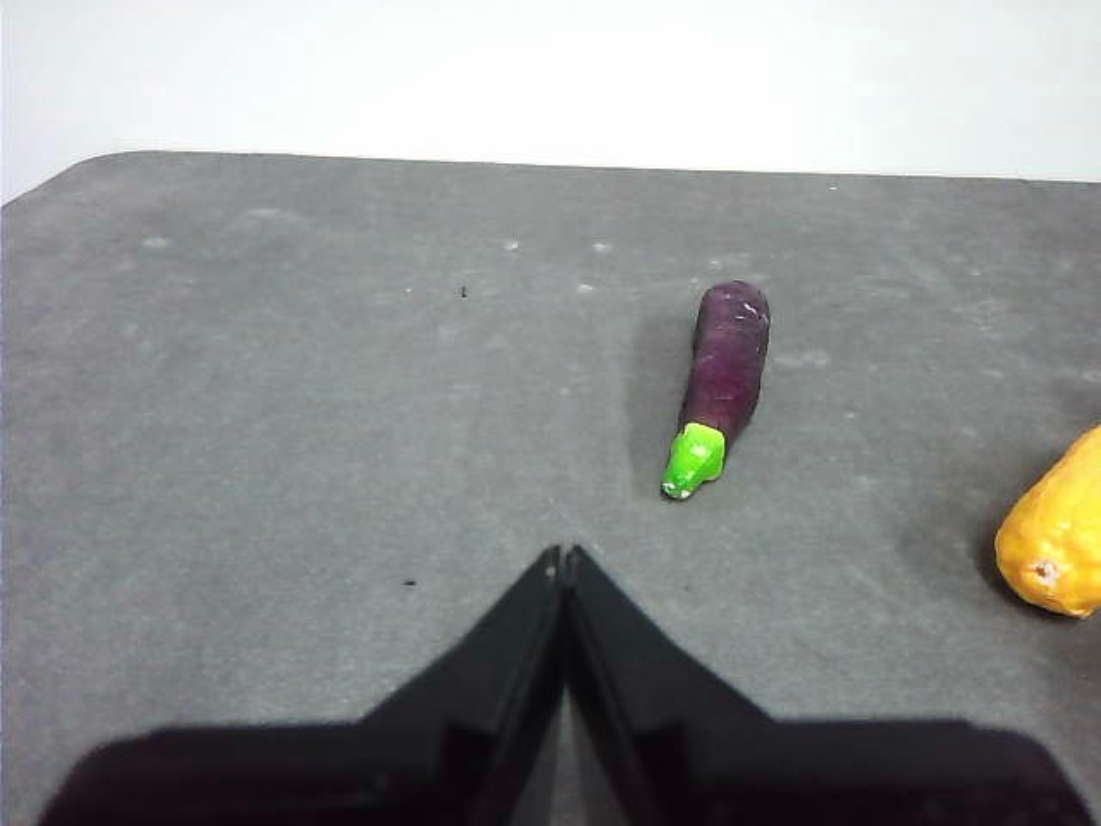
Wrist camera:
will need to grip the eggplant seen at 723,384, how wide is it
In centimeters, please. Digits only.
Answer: 3.3
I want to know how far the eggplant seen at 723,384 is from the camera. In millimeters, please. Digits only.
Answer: 348
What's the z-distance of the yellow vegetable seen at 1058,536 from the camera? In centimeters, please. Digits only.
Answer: 26.8
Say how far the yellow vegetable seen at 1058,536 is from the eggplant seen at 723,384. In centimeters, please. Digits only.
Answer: 13.8
